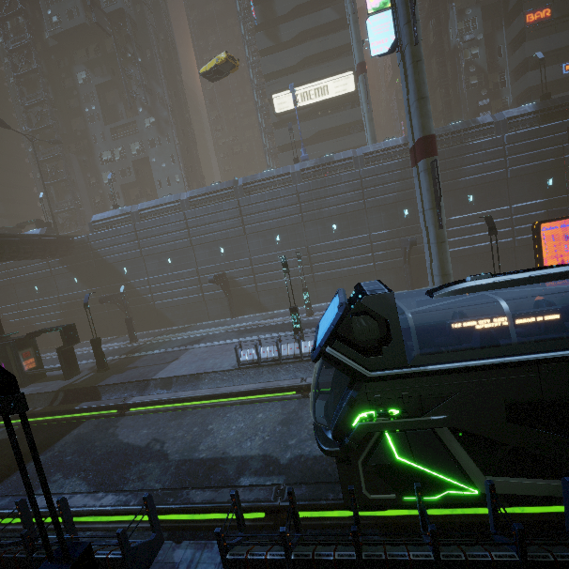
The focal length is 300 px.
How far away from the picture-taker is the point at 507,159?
2605 cm

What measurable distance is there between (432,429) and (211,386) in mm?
12972

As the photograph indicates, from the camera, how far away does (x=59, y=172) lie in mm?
45818

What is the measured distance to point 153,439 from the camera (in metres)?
13.1

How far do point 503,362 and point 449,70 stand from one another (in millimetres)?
45587

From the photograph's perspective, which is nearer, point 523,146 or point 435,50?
point 523,146

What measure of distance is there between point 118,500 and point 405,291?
26.1 metres

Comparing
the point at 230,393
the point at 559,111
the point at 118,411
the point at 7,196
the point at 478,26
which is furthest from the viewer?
the point at 7,196

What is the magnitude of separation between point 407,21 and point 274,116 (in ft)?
89.9

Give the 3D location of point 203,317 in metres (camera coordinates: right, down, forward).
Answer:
(-8.92, 3.65, 32.80)

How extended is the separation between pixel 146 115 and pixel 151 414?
45636 millimetres

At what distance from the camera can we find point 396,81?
58937 millimetres

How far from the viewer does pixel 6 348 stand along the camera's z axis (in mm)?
20861

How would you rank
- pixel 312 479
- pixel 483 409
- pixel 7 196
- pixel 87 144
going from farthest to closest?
pixel 7 196
pixel 87 144
pixel 312 479
pixel 483 409

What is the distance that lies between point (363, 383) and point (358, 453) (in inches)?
74.3

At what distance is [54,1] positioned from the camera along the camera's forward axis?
137 ft

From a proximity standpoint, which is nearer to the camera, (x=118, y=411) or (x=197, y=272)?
(x=118, y=411)

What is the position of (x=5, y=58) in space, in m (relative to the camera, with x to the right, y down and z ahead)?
(-44.38, -35.87, 47.37)

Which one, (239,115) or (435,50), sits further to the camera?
(239,115)

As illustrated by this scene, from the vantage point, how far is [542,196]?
26180mm

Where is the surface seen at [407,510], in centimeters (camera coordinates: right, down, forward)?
(299, 552, 736)

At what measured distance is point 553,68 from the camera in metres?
32.5

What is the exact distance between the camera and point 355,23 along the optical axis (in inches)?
1135
